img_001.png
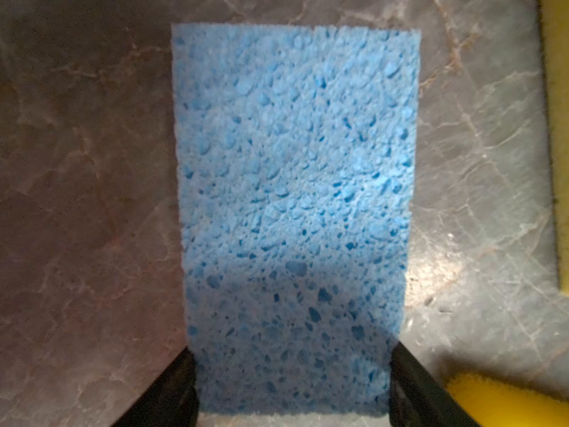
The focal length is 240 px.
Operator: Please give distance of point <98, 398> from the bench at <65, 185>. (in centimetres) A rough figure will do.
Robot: 8
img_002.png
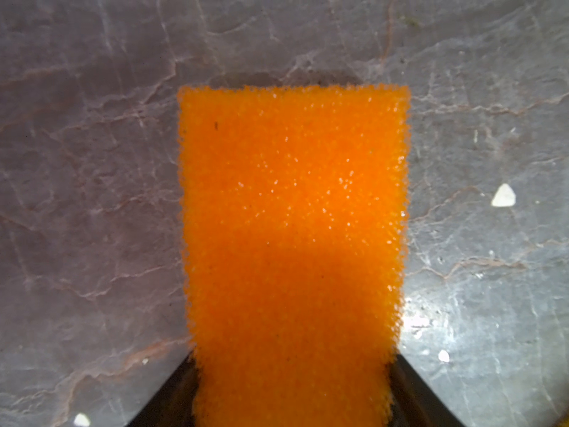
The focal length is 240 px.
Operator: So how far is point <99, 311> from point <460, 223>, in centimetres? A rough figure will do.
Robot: 15
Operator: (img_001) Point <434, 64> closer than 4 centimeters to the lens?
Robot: no
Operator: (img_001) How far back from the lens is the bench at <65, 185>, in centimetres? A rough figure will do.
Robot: 9
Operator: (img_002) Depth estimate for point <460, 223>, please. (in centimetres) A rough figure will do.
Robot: 9
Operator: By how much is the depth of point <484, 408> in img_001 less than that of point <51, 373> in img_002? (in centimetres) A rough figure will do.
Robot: 2
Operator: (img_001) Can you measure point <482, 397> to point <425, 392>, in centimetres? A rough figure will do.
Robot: 4
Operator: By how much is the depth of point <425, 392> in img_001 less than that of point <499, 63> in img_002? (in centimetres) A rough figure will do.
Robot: 2
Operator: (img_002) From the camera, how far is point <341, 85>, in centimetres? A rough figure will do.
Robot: 9
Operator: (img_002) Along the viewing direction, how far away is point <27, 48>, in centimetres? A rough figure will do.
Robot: 9
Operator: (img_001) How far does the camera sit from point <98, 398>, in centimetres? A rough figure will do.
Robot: 10
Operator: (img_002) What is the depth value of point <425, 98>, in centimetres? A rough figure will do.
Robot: 9
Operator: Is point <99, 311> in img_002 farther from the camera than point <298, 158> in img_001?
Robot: yes
